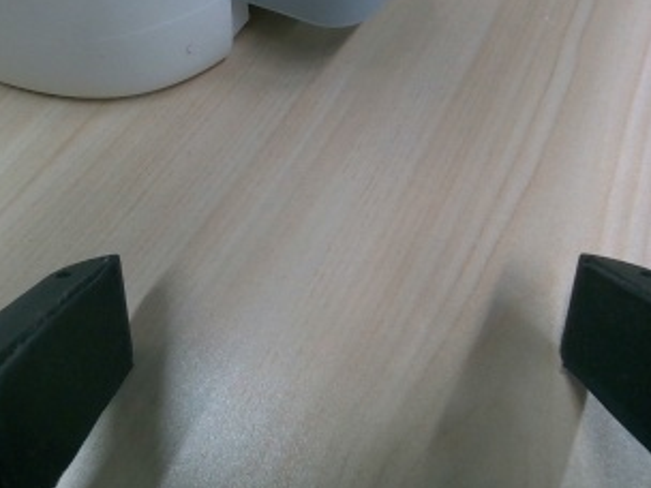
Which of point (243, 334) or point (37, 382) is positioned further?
point (243, 334)

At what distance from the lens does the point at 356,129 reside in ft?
0.436

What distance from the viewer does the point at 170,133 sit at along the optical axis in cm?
12.8

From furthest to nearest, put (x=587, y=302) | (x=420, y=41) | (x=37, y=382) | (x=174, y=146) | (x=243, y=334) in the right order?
(x=420, y=41)
(x=174, y=146)
(x=243, y=334)
(x=587, y=302)
(x=37, y=382)

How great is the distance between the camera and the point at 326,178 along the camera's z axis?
12.4cm

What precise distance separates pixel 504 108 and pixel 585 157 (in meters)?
0.026

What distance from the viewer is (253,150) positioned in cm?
12.7

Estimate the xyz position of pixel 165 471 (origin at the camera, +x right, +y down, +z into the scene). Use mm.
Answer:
(-32, 45, 90)

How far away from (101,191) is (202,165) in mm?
27

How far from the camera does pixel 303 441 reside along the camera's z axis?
94mm

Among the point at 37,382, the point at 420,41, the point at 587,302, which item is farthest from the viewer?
the point at 420,41

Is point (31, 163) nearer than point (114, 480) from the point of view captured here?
No

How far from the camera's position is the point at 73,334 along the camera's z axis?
68mm

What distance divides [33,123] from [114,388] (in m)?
0.088

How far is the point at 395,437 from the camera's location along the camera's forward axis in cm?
9.6

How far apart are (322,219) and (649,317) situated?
7.1 cm

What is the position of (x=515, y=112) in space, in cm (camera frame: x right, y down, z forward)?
(5.6, -3.9, 13.9)

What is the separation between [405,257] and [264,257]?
3.4 centimetres

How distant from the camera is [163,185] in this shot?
0.120 m

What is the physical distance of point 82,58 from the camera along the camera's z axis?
11.6 centimetres

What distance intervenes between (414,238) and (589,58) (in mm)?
91

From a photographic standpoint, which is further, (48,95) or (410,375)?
(48,95)

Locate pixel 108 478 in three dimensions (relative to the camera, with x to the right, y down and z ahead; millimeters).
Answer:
(-43, 46, 88)
